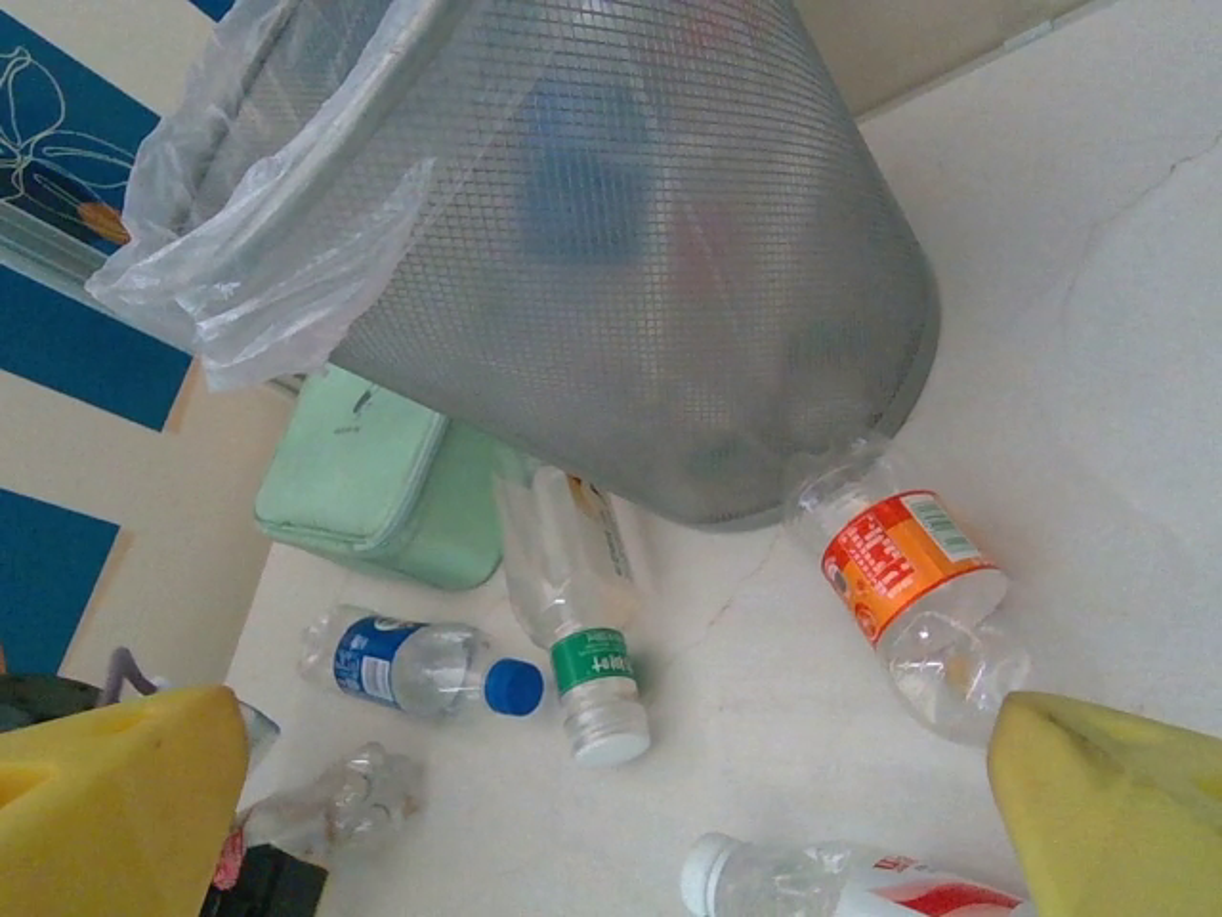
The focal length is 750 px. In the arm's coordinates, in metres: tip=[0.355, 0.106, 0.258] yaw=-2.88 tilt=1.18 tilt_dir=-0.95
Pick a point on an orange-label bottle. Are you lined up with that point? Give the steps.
Orange-label bottle: pixel (915, 595)
Going straight down, the gripper lands at: (1084, 865)
Gap right in the picture ≈ -0.017 m
Gap up in the picture ≈ 0.082 m
Picture right, in the arm's axes = (cos(yaw), sin(yaw)) = (cos(-2.88), sin(-2.88)) = (-0.966, -0.259)
Picture up, in the arm's axes = (-sin(yaw), cos(yaw)) = (0.259, -0.966)
Move = gap right × picture right + gap up × picture up = -0.017 × (-0.966, -0.259) + 0.082 × (0.259, -0.966) = (0.038, -0.075) m
Target = tip + move = (0.355, 0.106) + (0.038, -0.075) = (0.393, 0.031) m
Distance to move = √(0.038² + (-0.075)²) = 0.084 m
Lined up (within 0.02 m)? 0.084 ≥ 0.02, so no
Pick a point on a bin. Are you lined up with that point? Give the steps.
Bin: pixel (631, 251)
Going straight down, the gripper lands at: (1084, 865)
Gap right in the picture ≈ -0.036 m
Gap up in the picture ≈ 0.156 m
Picture right, in the arm's axes = (cos(yaw), sin(yaw)) = (cos(-2.88), sin(-2.88)) = (-0.966, -0.259)
Picture up, in the arm's axes = (-sin(yaw), cos(yaw)) = (0.259, -0.966)
Move = gap right × picture right + gap up × picture up = -0.036 × (-0.966, -0.259) + 0.156 × (0.259, -0.966) = (0.075, -0.141) m
Target = tip + move = (0.355, 0.106) + (0.075, -0.141) = (0.430, -0.035) m
Distance to move = √(0.075² + (-0.141)²) = 0.160 m
Lined up (within 0.02 m)? 0.160 ≥ 0.02, so no
